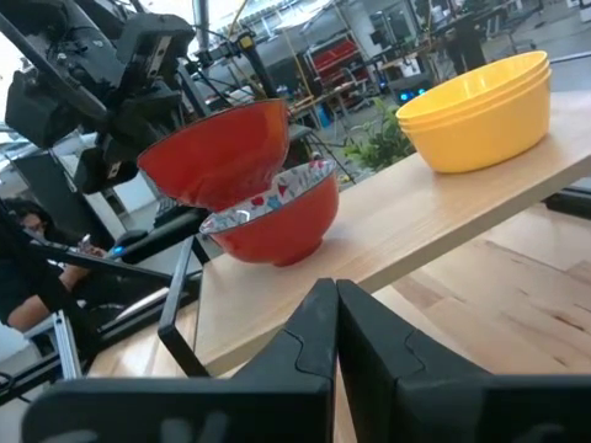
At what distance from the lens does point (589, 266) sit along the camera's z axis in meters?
0.38

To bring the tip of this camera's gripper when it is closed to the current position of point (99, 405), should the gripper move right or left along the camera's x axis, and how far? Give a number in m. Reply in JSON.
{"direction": "left", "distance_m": 0.028}

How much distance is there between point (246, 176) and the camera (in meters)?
0.30

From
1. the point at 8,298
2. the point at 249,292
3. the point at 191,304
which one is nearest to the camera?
the point at 249,292

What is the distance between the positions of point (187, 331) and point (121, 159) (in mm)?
159

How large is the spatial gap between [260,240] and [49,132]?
18.7cm

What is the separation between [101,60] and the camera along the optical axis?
1.035ft

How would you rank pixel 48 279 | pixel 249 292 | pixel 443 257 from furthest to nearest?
1. pixel 48 279
2. pixel 443 257
3. pixel 249 292

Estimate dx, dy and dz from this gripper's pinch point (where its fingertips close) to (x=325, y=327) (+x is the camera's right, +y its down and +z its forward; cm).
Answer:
(-0.5, 0.1, -3.4)

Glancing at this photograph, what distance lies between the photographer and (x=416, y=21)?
3.58 m

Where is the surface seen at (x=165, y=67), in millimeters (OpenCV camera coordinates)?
(-106, -126, 325)

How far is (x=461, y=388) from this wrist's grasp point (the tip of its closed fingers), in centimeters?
6.8

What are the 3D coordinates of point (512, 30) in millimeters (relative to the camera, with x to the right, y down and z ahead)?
(1974, -1739, 3605)

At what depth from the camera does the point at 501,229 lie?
50.1 centimetres

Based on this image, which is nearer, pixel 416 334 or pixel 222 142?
pixel 416 334

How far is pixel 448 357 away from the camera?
63 mm

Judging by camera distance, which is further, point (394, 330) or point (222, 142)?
point (222, 142)

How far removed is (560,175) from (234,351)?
236mm

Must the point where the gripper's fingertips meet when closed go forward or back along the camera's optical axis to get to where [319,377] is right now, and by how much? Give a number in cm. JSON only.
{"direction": "back", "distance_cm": 5.2}

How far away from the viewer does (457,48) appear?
11.892 ft

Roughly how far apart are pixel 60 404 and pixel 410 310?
0.44 m

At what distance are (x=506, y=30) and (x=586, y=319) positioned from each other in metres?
4.10

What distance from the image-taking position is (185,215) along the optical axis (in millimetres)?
1232

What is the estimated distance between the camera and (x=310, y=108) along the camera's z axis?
381.2cm

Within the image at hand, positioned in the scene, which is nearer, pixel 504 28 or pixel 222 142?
pixel 222 142

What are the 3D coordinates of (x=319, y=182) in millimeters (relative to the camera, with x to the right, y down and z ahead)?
(17, -27, 283)

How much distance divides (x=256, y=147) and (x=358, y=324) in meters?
0.23
